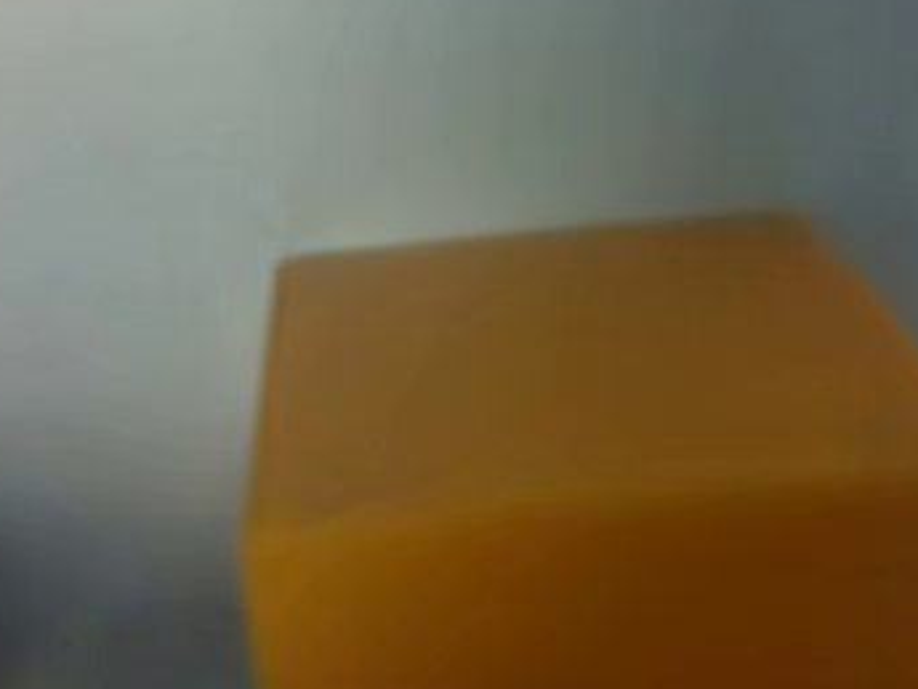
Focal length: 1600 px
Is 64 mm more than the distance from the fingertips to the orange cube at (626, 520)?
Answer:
yes
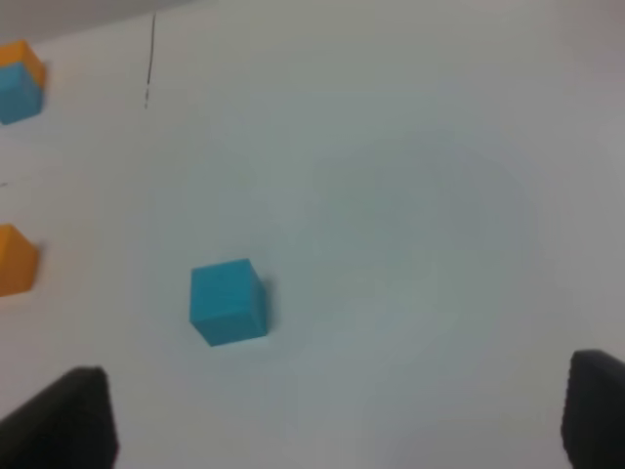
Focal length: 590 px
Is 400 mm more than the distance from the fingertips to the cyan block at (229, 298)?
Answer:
yes
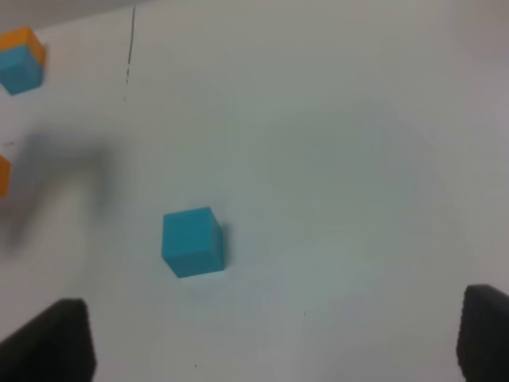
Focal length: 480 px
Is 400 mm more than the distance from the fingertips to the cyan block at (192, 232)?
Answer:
yes
